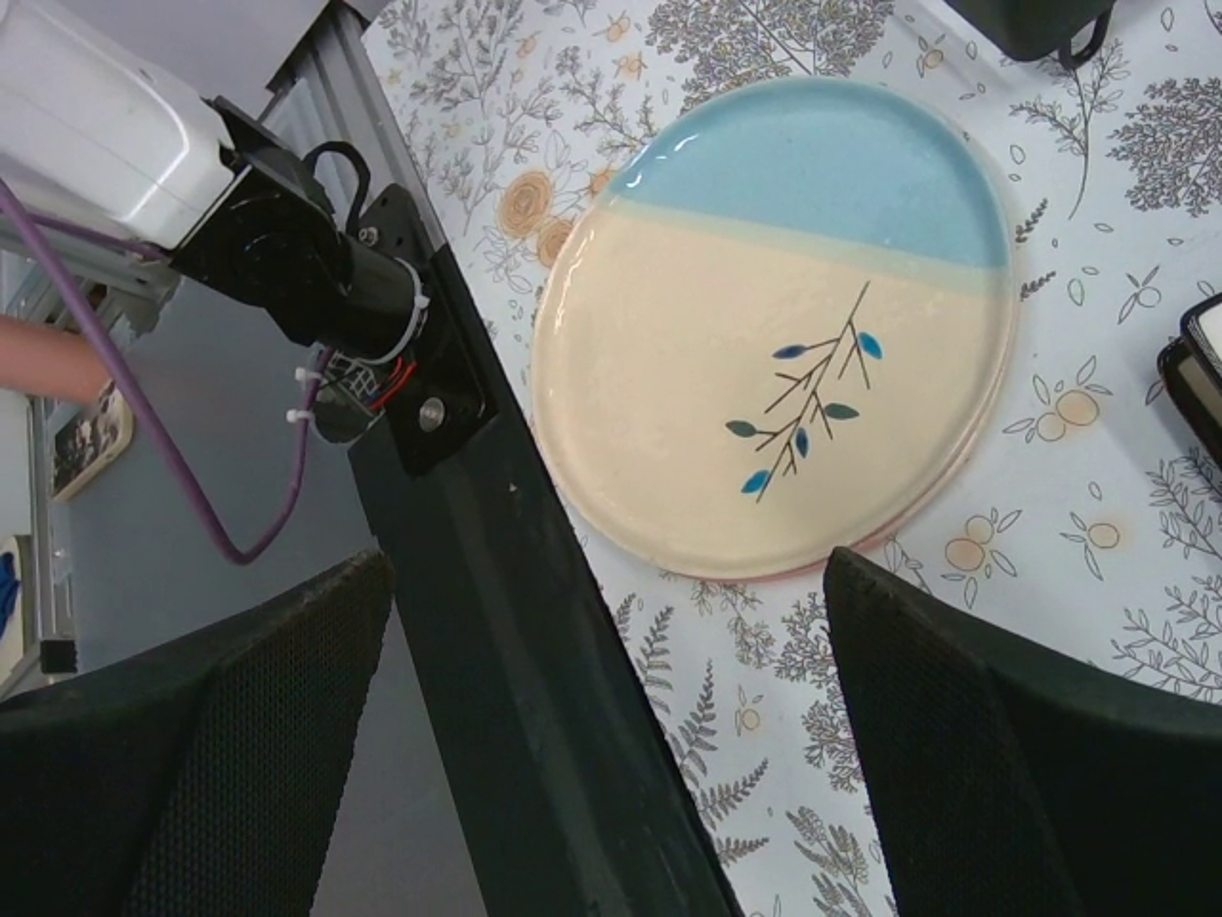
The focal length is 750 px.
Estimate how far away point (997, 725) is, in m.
0.080
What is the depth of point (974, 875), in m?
0.086
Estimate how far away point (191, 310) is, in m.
0.634
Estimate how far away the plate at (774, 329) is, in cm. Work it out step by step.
Physical span: about 20.3 cm
Edges: (657, 564), (893, 92)
Span in pixels = sqrt((893 - 657)^2 + (564 - 92)^2) = 528 px
Distance = focal length * physical span / span in pixels = 750 * 20.3 / 528 = 28.8 cm
